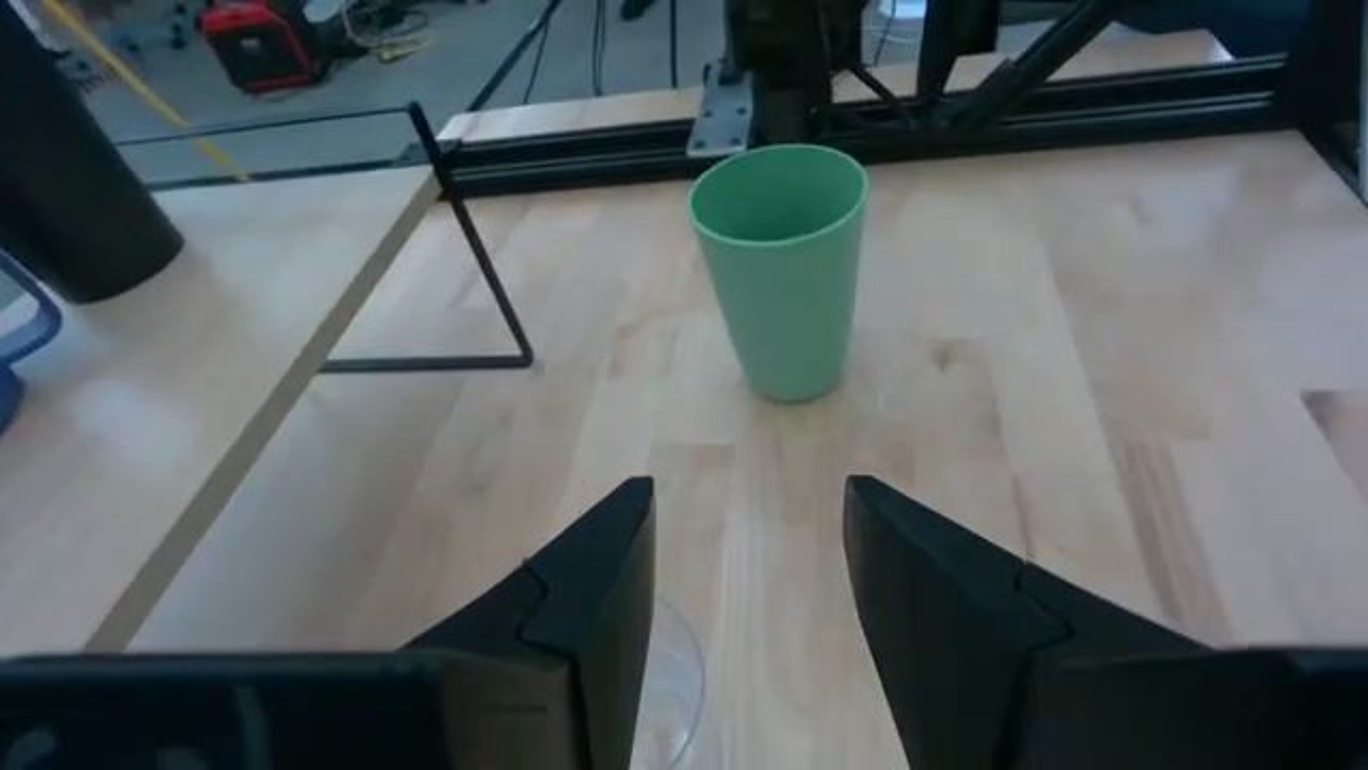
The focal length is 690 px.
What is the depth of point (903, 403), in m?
0.38
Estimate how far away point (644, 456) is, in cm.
39.2
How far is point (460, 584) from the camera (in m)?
0.36
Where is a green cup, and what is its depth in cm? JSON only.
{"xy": [781, 270], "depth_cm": 31.1}
